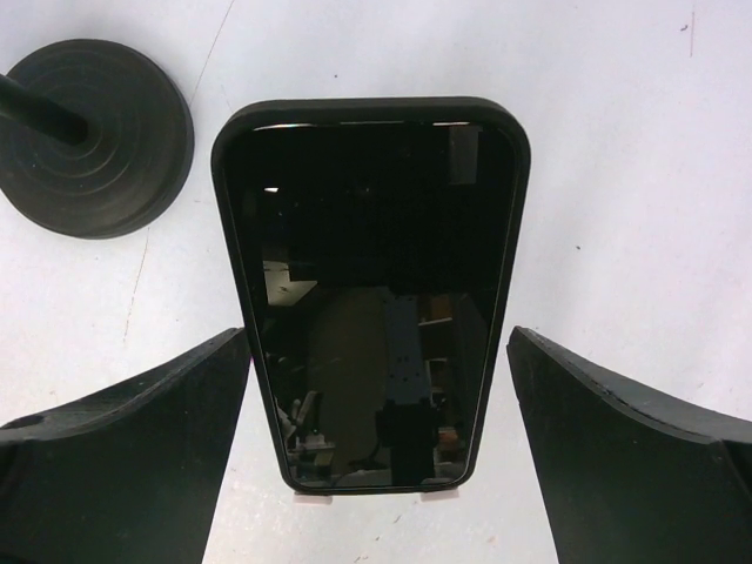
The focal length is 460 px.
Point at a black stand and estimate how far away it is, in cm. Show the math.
Location: (98, 126)
Endpoints: (96, 40), (96, 237)
Span in the image = 237 - 40 = 197 px
Actual span ≈ 10.8 cm
Distance = focal length * actual span / span in the image = 460 * 10.8 / 197 = 25.2 cm
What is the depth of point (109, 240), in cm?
26.1
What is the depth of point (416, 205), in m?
0.12
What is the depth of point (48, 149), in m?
0.25
